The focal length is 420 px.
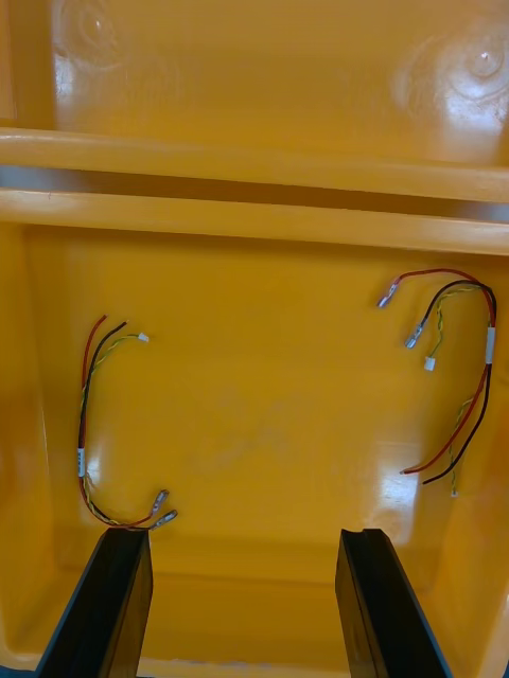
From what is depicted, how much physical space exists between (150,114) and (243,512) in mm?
272

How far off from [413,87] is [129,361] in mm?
232

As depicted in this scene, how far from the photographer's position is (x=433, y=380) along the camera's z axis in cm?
27.8

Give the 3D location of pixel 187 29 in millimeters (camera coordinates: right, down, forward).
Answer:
(-31, -163, 218)

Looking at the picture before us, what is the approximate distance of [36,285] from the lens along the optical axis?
0.856ft

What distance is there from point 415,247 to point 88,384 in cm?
21.5

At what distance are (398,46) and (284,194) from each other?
0.377 ft

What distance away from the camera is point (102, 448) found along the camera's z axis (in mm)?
296

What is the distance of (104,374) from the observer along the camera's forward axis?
27.9cm

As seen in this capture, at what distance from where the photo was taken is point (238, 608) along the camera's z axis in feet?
1.02

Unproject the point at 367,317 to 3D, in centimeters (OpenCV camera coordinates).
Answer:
(7.7, -1.4, 26.5)

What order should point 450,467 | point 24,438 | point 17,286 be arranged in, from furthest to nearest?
1. point 450,467
2. point 24,438
3. point 17,286

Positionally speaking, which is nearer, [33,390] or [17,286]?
[17,286]

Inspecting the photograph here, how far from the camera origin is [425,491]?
30.5 cm

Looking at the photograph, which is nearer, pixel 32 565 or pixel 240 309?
pixel 240 309

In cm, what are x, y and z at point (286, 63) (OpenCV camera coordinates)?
(2.2, -14.8, 22.3)

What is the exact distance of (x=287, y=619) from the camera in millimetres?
307

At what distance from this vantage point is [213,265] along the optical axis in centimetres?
25.6

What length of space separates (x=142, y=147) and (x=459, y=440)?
0.27 m

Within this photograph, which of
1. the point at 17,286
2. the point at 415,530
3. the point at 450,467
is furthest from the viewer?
the point at 415,530

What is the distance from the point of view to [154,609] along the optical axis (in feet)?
1.00

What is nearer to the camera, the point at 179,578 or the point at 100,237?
the point at 100,237

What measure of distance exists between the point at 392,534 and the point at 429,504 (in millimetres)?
37
